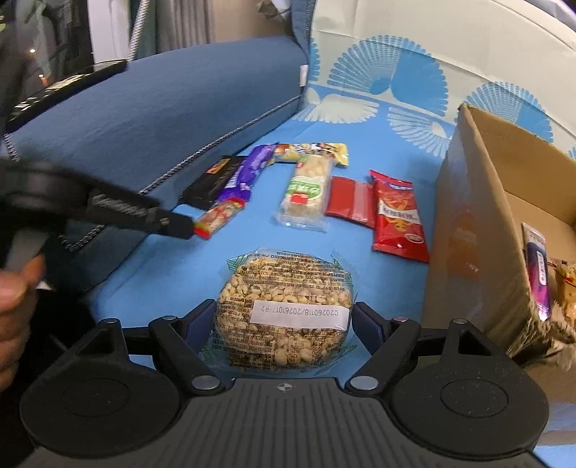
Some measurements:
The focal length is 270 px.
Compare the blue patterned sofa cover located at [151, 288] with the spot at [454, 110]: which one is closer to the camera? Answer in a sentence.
Checking the blue patterned sofa cover located at [151, 288] against the spot at [454, 110], the one with less depth is the blue patterned sofa cover located at [151, 288].

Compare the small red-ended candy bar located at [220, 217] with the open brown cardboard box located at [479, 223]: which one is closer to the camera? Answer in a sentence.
Checking the small red-ended candy bar located at [220, 217] against the open brown cardboard box located at [479, 223], the one with less depth is the open brown cardboard box.

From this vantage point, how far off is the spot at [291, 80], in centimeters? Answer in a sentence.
The distance between the lens and the spot at [291, 80] is 48.2 centimeters.

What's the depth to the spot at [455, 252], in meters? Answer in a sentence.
Looking through the camera, the spot at [455, 252] is about 0.169 meters away.

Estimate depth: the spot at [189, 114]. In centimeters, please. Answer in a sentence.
The distance between the lens and the spot at [189, 114] is 28.7 centimeters.

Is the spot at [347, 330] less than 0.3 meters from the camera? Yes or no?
Yes

